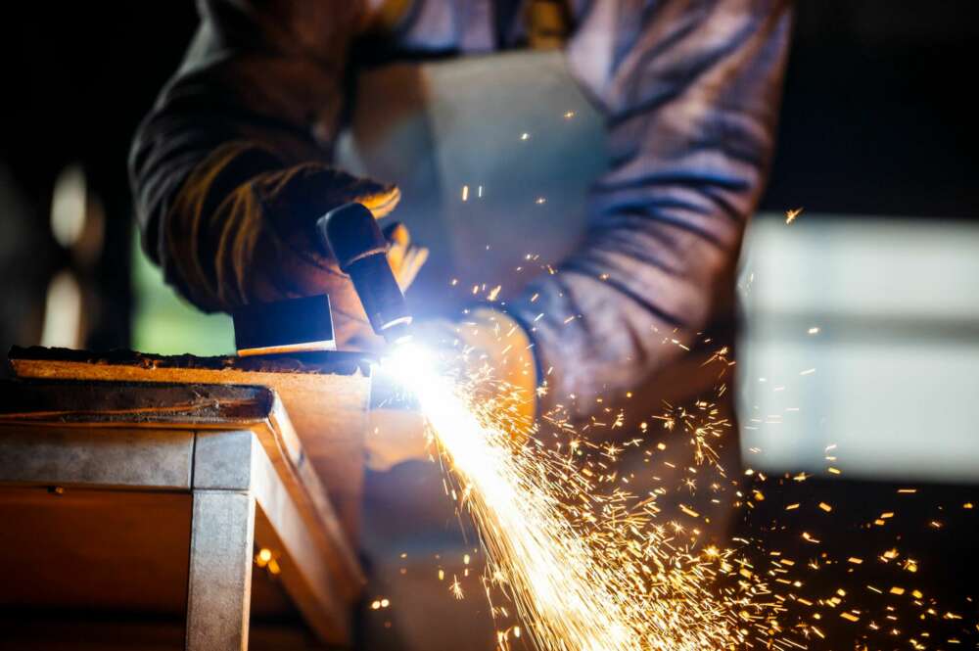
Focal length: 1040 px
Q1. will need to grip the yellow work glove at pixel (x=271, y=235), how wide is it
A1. 12 centimetres.

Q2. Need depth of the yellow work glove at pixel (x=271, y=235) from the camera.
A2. 94 centimetres.

